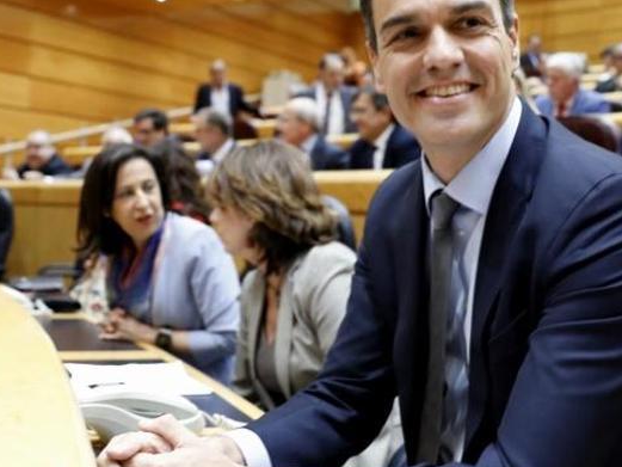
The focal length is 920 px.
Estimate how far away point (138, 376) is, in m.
1.262
